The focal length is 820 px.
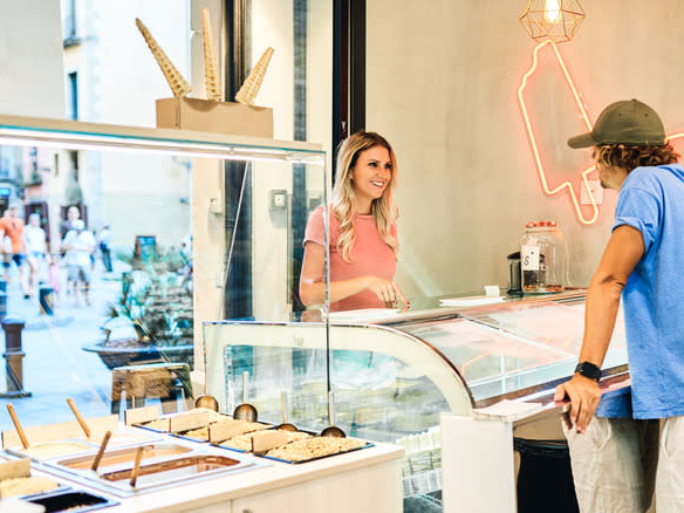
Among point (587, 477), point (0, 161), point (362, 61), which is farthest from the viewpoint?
point (362, 61)

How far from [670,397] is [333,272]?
1.55 metres

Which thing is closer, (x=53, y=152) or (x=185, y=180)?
(x=53, y=152)

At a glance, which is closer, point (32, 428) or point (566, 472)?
point (32, 428)

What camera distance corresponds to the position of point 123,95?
4.31 metres

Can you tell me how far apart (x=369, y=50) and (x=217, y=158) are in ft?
9.52

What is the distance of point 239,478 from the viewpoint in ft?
5.93

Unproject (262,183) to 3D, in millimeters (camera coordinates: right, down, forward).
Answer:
(-218, -203, 2294)

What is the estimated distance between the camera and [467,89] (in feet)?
15.7

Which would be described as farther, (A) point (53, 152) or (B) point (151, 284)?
(B) point (151, 284)

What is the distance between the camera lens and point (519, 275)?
3.97m

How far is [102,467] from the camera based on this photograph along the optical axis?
1.94 metres

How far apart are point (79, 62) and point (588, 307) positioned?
2992 mm

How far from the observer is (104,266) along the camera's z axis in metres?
2.44

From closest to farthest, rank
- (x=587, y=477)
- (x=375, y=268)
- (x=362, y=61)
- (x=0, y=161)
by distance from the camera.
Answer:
(x=0, y=161), (x=587, y=477), (x=375, y=268), (x=362, y=61)

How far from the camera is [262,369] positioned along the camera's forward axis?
2.43 m

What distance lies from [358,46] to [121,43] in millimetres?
1377

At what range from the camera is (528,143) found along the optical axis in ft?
14.6

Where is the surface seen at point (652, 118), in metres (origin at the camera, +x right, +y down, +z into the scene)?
(0.89, -0.40, 2.32)

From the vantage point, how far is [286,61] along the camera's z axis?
492 centimetres

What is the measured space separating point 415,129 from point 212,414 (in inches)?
117

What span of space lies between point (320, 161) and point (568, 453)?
53.3 inches

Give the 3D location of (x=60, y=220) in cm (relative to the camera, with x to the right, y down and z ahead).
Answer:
(-76, -10, 226)
